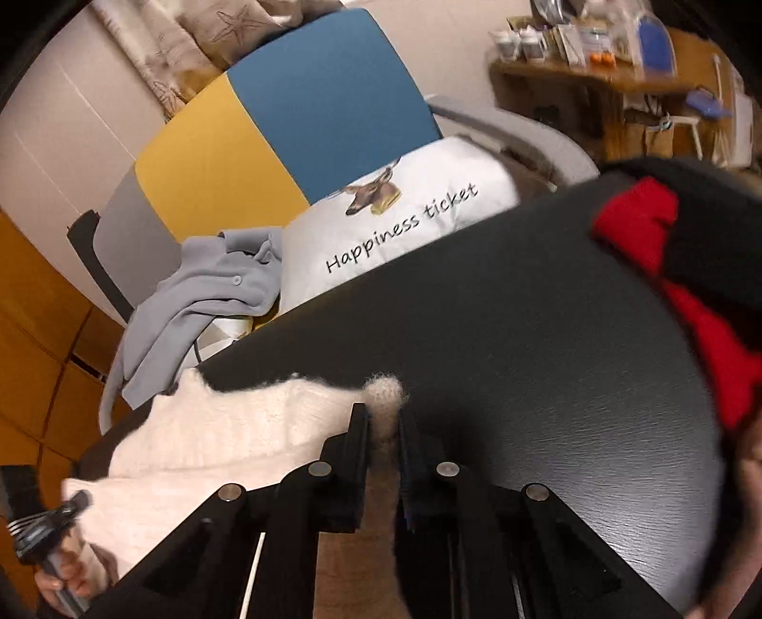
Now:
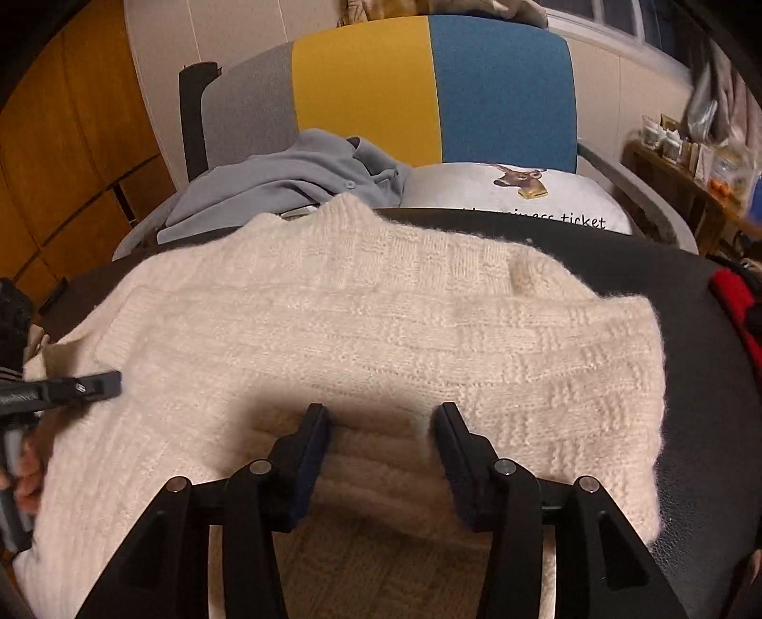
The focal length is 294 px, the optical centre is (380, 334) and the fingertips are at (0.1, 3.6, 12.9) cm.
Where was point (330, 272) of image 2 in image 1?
[194, 450]
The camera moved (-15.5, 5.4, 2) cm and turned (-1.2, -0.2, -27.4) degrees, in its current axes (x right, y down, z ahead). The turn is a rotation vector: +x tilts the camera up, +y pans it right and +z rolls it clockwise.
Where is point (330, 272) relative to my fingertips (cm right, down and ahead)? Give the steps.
Match in image 1: (194, 450)
Lens distortion: too large to triangulate
Depth: about 18.2 cm
Right of the camera = (x - centre x) * depth / focal length = (330 - 380) * 18.2 / 294 = -3.1 cm
Down from the camera = (y - centre y) * depth / focal length = (272 - 334) * 18.2 / 294 = -3.8 cm
From the fingertips = (right, down, depth) - fingertips = (-3.1, -3.8, 18.2) - (0.1, 3.6, 12.9) = (-3.2, -7.4, 5.3) cm
Would closing now pinch that exact spot? no
